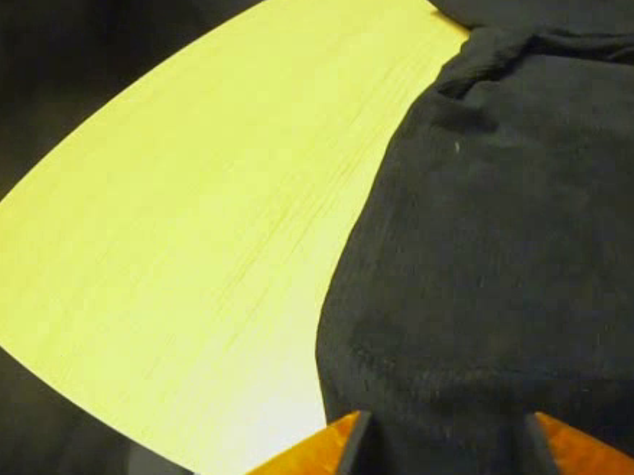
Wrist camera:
Query: How far off is the yellow table at pixel column 179, row 215 from whoever took this picture? Roughly is fine.
Result: Around 26 centimetres.
Query: How far off is the black buttoned garment at pixel column 627, row 259 from whoever took this picture? Roughly is fine.
Result: Around 15 centimetres.
Query: How far off is the surface at column 270, row 97 from whoever took this picture? Roughly is fine.
Result: Around 33 centimetres.
Query: How far off is the surface at column 153, row 159 from whoever took this picture? Roughly is fine.
Result: Around 31 centimetres.
Query: How far off is the surface at column 110, row 308 from whoever took this picture? Roughly is fine.
Result: Around 22 centimetres.
Query: How far off is the surface at column 468, row 61 from whoever took this picture? Roughly is fine.
Result: Around 26 centimetres.
Query: Say which is more distant from the camera: the surface at column 344, row 199 or the surface at column 220, row 344.
Result: The surface at column 344, row 199.
